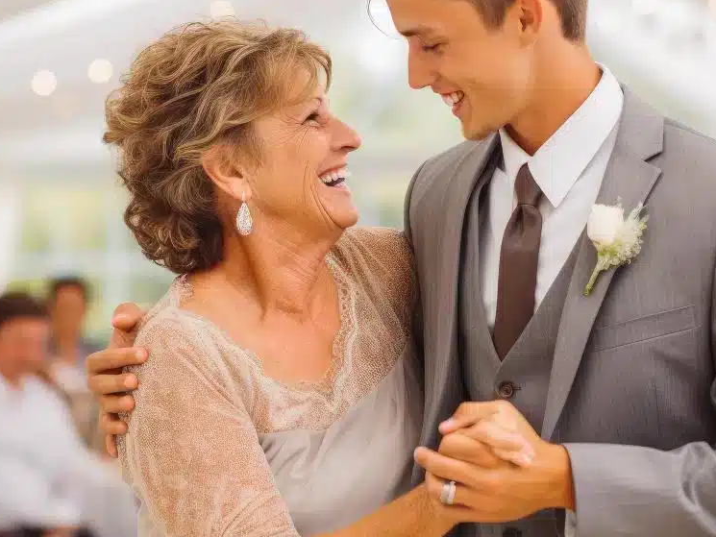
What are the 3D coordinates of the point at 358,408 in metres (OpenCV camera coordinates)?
(0.00, 0.23, 2.06)

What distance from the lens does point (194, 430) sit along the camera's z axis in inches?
73.7

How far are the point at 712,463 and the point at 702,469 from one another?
2 centimetres

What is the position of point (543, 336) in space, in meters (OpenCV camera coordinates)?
(0.27, 0.10, 1.81)

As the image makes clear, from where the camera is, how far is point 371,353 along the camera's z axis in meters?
2.13

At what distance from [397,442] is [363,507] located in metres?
0.13

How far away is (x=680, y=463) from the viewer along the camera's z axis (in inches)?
63.9

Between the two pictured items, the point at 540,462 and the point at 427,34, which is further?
the point at 427,34

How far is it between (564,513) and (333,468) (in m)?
0.44

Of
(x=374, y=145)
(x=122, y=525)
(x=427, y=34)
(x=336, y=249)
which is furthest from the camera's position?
(x=374, y=145)

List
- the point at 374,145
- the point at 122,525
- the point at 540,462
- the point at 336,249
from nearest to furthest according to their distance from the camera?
the point at 540,462 → the point at 336,249 → the point at 122,525 → the point at 374,145

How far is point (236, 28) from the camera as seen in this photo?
2090 millimetres

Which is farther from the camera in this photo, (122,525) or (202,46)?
(122,525)

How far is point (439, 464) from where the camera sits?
1586mm

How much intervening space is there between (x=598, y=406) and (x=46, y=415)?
3.73 metres

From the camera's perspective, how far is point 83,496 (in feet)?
17.0

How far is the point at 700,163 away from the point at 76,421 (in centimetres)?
475

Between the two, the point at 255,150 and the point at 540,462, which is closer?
the point at 540,462

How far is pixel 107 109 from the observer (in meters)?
2.19

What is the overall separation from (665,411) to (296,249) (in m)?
0.68

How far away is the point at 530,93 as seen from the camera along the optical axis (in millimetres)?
1899

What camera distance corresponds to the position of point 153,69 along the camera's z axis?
206 cm

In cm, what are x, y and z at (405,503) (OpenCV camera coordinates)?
(6, 32, 172)
